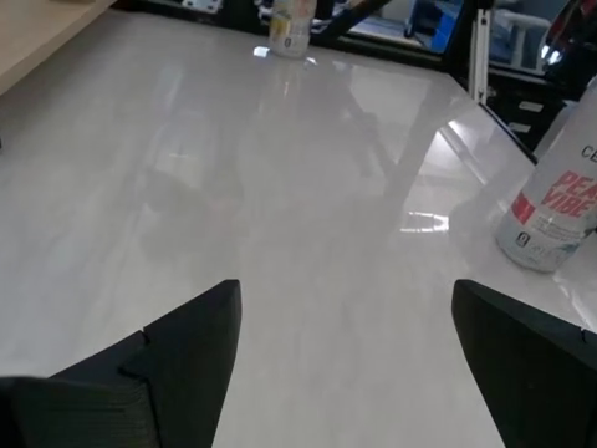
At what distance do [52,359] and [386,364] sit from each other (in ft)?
0.543

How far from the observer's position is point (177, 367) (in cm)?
6.7

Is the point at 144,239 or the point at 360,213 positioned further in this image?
the point at 360,213

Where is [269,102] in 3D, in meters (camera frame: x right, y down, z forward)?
(-0.032, -0.134, 0.448)

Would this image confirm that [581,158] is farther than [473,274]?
No

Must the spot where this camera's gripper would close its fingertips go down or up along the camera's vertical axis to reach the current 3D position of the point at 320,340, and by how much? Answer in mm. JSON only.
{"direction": "down", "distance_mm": 45}

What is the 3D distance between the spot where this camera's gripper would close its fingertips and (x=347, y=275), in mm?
161

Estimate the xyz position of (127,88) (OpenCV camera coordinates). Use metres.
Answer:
(-0.168, -0.133, 0.401)

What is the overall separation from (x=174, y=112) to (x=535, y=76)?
63.7cm

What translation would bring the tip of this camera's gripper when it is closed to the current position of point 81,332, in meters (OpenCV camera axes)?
(-0.119, 0.033, 0.089)

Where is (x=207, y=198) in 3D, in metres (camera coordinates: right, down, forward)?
(-0.067, -0.019, 0.298)

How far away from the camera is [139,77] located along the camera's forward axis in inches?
16.78

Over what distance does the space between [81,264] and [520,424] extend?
0.740ft

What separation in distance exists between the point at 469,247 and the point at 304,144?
178mm

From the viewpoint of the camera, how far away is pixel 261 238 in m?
0.279

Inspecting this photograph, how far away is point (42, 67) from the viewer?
0.394 metres

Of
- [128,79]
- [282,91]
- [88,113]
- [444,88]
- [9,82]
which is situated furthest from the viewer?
[444,88]

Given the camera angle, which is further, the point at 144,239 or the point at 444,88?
the point at 444,88

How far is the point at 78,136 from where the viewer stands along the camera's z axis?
1.056 feet

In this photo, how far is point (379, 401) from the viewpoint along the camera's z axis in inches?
7.98

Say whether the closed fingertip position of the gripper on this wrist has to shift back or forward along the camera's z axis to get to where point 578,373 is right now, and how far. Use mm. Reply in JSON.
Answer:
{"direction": "back", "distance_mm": 47}

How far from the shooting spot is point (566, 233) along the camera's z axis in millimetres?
281

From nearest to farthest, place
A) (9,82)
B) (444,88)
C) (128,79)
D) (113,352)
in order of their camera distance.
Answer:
(113,352) → (9,82) → (128,79) → (444,88)

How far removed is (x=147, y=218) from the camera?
0.269m

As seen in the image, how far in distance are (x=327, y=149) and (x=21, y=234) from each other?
25.9cm

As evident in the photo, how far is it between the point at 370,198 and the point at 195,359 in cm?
28.6

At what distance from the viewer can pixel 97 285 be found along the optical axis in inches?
8.68
